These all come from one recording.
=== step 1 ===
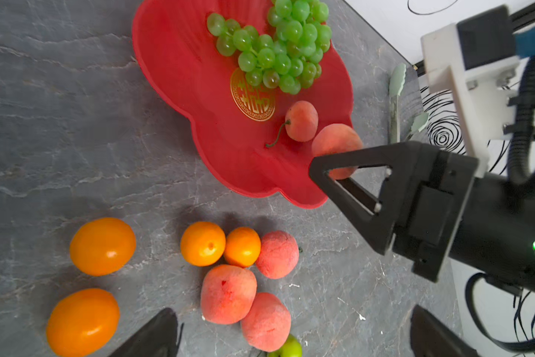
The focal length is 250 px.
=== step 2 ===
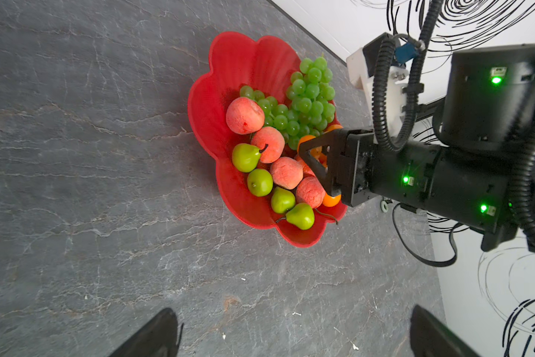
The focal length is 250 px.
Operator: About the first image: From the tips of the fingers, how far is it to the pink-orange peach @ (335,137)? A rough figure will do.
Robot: about 131 mm
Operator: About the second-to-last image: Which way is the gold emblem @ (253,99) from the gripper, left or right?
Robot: left
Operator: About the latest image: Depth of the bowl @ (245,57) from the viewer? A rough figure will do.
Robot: about 309 mm
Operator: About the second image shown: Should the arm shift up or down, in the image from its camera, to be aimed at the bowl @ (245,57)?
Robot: up
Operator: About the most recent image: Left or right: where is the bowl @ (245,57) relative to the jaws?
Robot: left
